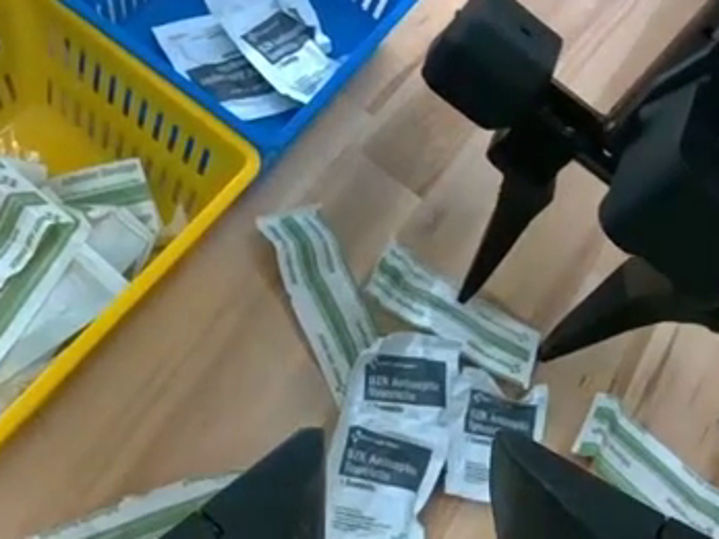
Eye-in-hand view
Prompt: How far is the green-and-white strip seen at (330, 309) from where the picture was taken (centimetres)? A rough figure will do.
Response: 28

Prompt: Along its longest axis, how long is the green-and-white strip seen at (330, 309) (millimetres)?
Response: 71

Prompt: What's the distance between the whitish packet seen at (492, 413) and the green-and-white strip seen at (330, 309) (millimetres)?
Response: 83

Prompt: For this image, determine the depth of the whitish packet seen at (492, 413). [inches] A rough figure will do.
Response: 11

